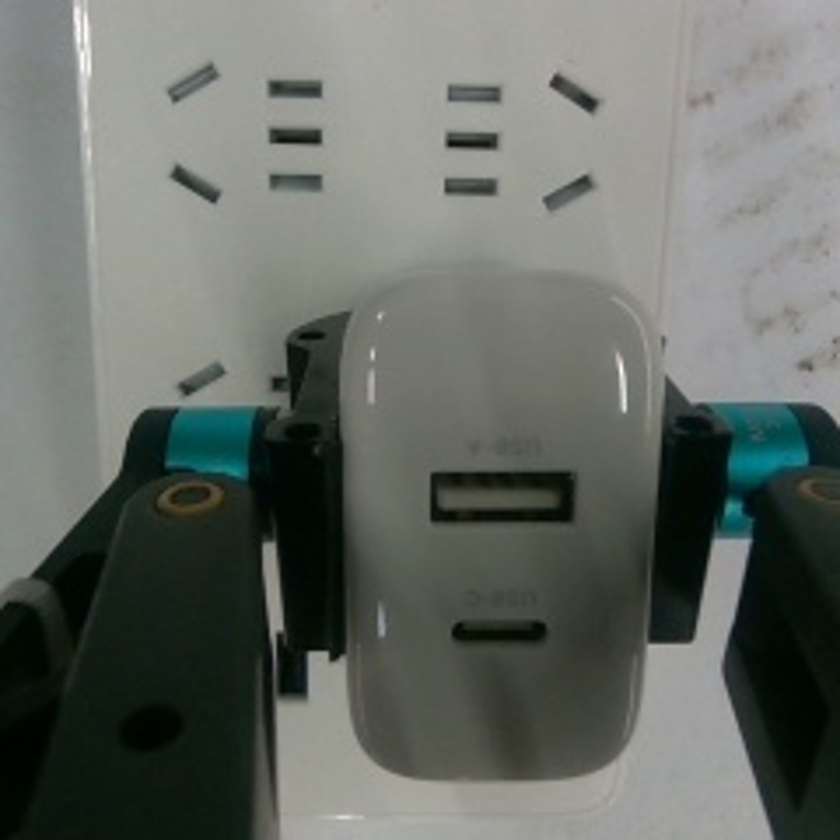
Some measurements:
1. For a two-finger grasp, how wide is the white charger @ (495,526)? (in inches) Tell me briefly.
Around 1.3 inches across.
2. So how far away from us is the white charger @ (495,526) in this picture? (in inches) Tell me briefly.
It's about 3.3 inches away.
